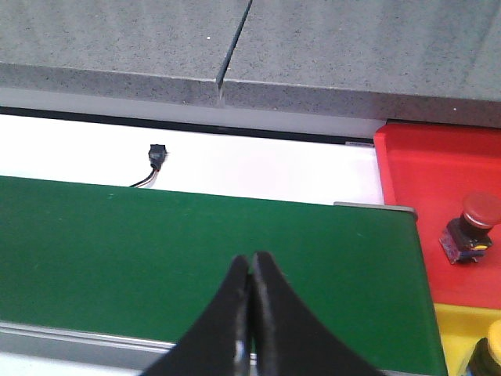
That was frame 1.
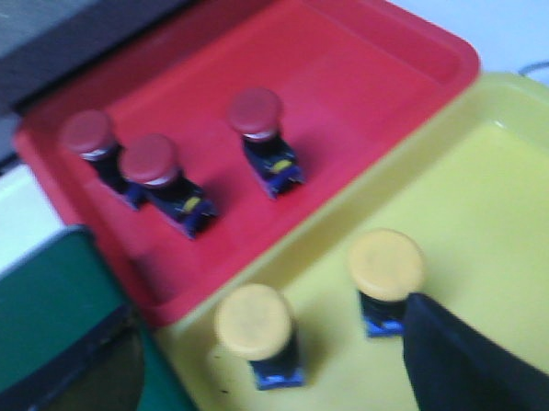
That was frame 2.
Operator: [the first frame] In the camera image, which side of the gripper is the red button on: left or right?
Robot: right
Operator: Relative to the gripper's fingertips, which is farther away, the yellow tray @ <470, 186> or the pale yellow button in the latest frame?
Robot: yellow tray
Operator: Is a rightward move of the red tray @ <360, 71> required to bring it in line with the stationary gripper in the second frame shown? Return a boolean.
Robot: False
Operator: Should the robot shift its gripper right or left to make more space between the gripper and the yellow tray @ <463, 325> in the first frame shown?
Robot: left
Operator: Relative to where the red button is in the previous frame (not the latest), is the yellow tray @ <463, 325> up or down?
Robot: down
